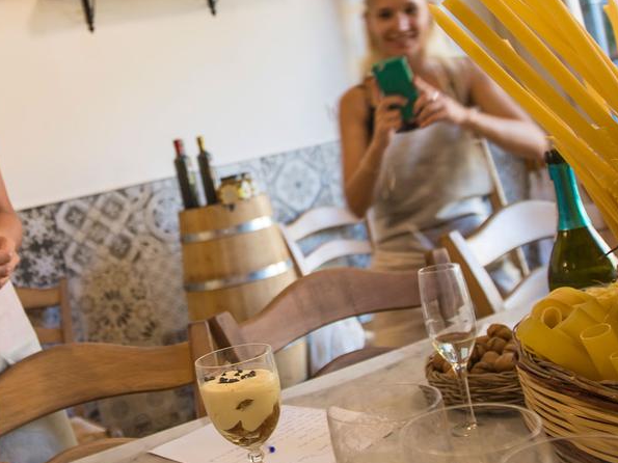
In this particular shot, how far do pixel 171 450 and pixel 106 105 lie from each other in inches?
90.8

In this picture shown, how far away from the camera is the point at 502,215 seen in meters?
2.08

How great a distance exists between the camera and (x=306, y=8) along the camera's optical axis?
3.69 metres

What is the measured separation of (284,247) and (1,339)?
109 cm

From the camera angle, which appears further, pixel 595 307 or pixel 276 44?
pixel 276 44

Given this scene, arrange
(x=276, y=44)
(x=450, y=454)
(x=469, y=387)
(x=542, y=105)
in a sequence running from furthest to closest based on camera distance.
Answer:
(x=276, y=44) → (x=469, y=387) → (x=542, y=105) → (x=450, y=454)

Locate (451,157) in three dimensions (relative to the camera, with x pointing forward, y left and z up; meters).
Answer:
(2.79, -0.46, 0.26)

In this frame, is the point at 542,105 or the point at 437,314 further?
the point at 437,314

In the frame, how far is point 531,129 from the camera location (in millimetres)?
2784

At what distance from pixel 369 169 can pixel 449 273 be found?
1586 mm

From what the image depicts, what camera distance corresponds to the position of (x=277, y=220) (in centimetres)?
347

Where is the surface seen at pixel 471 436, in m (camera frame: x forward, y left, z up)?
(0.71, -0.13, -0.17)

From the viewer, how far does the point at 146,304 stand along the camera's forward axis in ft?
10.2

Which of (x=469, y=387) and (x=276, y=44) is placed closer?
(x=469, y=387)

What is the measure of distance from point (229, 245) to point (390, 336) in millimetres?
671

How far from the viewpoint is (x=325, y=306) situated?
1.58m

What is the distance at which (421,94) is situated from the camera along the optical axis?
2.46 m

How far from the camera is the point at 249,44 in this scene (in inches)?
139

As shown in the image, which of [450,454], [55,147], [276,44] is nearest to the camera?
[450,454]

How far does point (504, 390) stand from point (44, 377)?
0.71 meters

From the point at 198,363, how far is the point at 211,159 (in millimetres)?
2519

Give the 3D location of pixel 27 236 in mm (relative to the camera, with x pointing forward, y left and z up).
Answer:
(2931, 1092, -21)

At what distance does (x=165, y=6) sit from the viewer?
3.34 metres
